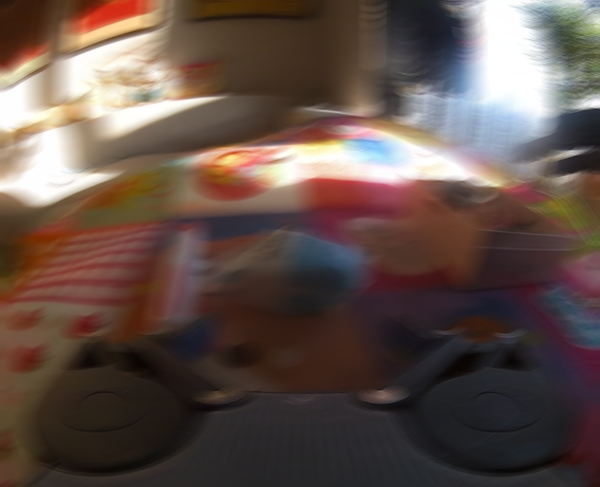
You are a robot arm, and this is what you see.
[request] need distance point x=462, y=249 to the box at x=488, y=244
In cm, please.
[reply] 3.3 centimetres
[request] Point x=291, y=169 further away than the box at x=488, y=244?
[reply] Yes
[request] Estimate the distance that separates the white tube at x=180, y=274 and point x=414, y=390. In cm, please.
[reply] 19.4 centimetres
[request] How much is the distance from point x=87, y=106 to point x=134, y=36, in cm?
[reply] 50.1 centimetres
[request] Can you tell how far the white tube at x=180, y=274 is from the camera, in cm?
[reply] 21.0 centimetres
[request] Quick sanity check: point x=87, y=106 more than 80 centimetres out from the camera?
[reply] Yes
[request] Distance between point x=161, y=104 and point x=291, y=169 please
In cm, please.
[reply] 123.5 centimetres
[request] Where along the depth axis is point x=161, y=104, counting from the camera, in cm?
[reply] 121.0 centimetres
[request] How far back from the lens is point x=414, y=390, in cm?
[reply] 6.3 centimetres
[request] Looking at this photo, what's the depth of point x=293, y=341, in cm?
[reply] 19.4 centimetres
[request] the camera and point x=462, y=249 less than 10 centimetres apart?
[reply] No
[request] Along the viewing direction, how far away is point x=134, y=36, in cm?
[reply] 108.0 centimetres
